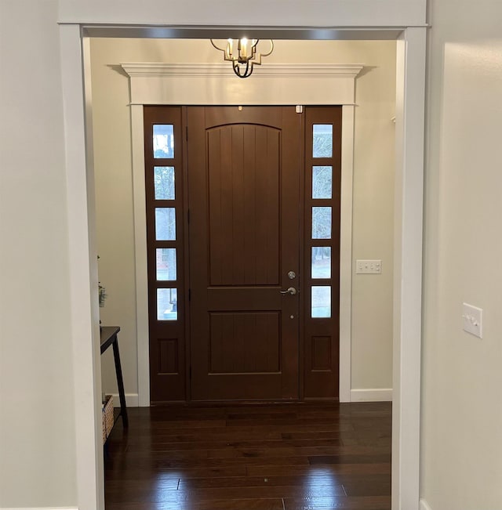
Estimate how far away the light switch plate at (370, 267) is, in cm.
327.0
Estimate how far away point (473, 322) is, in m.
1.495
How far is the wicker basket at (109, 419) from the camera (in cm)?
266.8
